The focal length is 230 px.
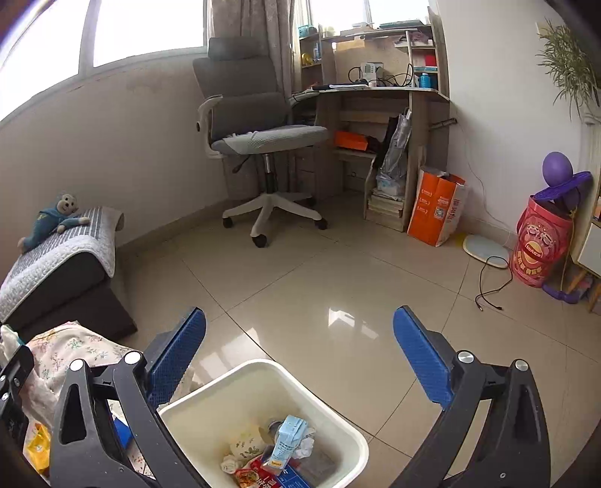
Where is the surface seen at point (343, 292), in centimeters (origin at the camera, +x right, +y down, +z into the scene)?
(14.5, 16.0, 77.8)

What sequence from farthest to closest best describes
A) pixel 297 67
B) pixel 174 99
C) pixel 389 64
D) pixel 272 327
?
pixel 297 67 → pixel 389 64 → pixel 174 99 → pixel 272 327

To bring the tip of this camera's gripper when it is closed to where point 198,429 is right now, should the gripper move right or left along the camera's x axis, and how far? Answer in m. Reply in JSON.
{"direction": "left", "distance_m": 0.162}

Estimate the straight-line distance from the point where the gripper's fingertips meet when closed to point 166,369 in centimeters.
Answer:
8.2

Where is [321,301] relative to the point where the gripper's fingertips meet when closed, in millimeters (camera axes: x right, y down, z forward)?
(66, 149, 622)

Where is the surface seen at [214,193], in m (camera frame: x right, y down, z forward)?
(-0.527, -0.316, 1.328)

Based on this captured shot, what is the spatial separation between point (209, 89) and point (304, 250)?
37.16 inches

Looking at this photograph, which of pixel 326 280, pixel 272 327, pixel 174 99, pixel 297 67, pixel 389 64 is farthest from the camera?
pixel 297 67

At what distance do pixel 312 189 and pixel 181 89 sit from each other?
3.283 ft

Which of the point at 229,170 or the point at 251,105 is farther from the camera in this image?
the point at 229,170

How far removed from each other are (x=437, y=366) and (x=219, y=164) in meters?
1.430

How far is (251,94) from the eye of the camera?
1.040 metres

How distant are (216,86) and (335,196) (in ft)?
3.385

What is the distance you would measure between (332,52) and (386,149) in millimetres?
964

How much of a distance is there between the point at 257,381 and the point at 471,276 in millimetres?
891

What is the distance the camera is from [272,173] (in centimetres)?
116.1

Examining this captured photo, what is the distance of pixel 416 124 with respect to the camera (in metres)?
0.825

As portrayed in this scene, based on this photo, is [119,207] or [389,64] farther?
[389,64]

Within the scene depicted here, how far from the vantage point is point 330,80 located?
1296mm

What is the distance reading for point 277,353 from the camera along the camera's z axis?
59.2 centimetres

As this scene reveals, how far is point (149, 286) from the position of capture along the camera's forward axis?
842 mm

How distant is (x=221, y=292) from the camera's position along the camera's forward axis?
2.652 feet

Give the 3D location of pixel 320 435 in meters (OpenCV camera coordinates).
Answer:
(0.035, 0.336, 0.307)

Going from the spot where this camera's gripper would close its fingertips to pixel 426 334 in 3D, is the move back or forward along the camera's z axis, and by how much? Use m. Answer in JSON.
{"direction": "back", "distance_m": 0.051}

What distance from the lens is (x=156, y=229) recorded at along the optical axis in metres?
1.132

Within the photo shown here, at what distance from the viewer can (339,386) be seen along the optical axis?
0.492m

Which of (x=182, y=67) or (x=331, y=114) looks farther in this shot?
(x=331, y=114)
